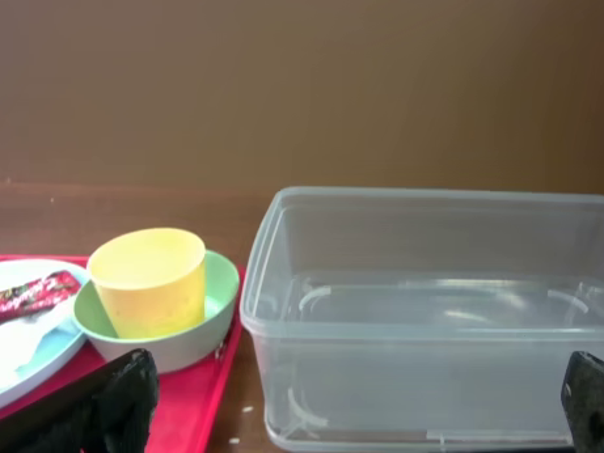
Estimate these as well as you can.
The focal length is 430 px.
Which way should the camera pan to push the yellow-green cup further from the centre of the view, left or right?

right

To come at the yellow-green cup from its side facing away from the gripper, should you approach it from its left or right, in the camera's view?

left

